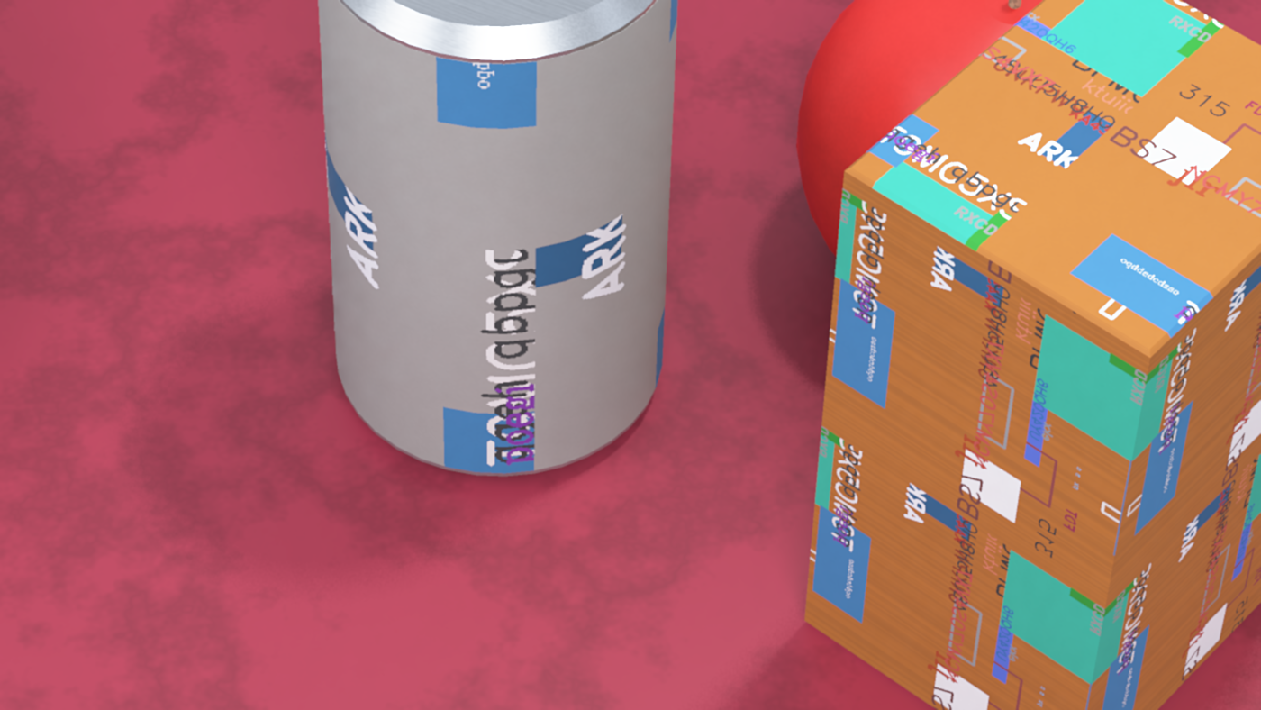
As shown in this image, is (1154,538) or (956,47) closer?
(1154,538)

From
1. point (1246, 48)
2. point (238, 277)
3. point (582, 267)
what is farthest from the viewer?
point (238, 277)

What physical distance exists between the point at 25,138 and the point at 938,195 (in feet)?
0.839

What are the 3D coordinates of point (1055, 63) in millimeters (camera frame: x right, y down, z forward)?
(74, -51, 692)

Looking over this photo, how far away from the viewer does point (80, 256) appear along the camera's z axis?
827mm

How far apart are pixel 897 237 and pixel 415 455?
0.483ft

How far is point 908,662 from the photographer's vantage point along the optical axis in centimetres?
75.1

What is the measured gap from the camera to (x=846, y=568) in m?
0.746

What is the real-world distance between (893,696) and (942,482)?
64mm

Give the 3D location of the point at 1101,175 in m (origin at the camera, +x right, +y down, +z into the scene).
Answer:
(0.080, -0.030, 0.674)

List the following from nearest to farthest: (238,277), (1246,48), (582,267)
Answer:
1. (1246,48)
2. (582,267)
3. (238,277)

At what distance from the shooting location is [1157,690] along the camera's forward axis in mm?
748

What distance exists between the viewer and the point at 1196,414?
0.682m

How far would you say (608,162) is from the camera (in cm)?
72.9

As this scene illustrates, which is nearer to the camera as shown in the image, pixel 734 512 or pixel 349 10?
pixel 349 10

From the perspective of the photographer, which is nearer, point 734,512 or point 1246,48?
point 1246,48

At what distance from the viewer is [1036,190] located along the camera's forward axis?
0.671 metres

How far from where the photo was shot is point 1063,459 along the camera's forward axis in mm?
680

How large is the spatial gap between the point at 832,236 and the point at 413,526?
102 millimetres

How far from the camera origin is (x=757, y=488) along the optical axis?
31.09 inches

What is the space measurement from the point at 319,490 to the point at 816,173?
0.383 feet

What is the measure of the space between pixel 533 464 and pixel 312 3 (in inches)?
5.79

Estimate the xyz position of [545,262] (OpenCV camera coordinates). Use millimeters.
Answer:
(-16, -17, 741)
